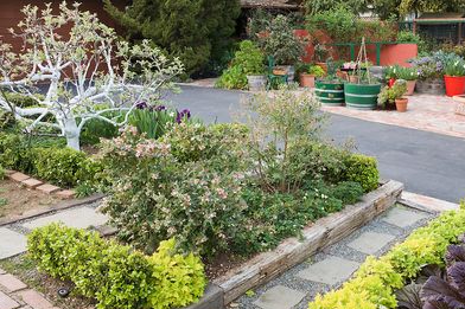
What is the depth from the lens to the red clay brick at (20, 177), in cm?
572.3
